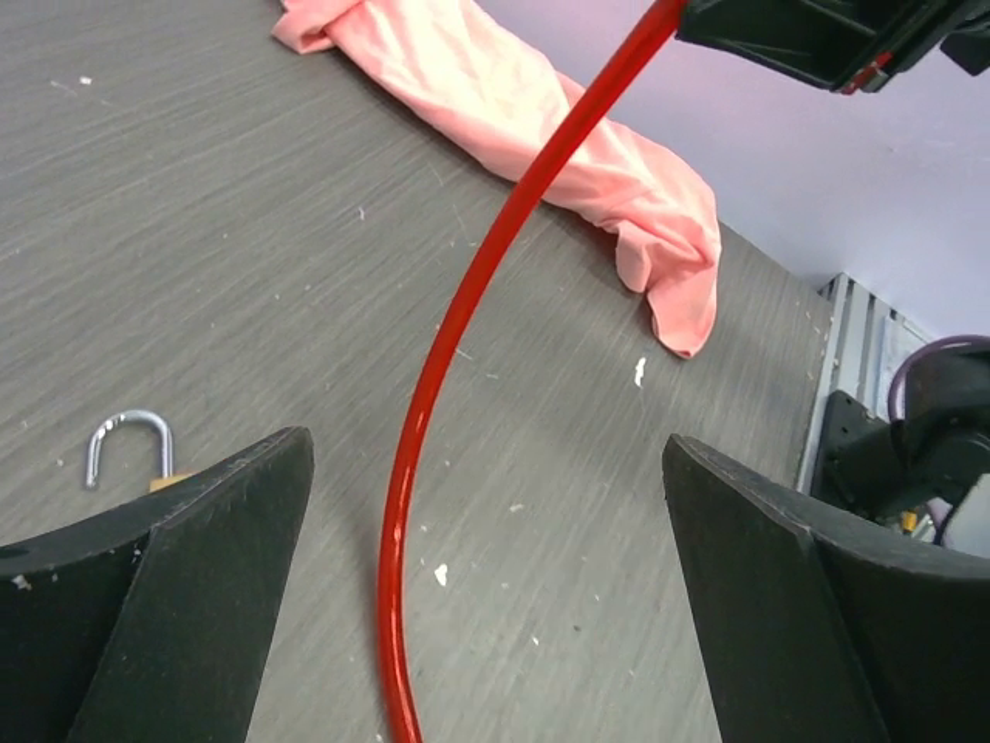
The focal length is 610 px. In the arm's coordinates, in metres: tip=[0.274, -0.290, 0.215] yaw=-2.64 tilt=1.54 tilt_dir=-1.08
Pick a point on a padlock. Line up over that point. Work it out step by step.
Padlock: at (132, 417)
Spot straight below the gripper: (348, 638)
Gap right in the image ≈ -0.128 m
Gap up in the image ≈ 0.093 m
Image right, in the arm's axes = (cos(yaw), sin(yaw)) = (cos(-2.64), sin(-2.64)) = (-0.877, -0.481)
Image up, in the arm's axes = (-sin(yaw), cos(yaw)) = (0.481, -0.877)
Move = gap right × image right + gap up × image up = -0.128 × (-0.877, -0.481) + 0.093 × (0.481, -0.877) = (0.157, -0.020) m
Target = tip + move = (0.274, -0.290) + (0.157, -0.020) = (0.431, -0.310) m
Length of the move = √(0.157² + (-0.020)²) = 0.158 m
Lined up before moving (within 0.02 m)? 0.158 ≥ 0.02, so no
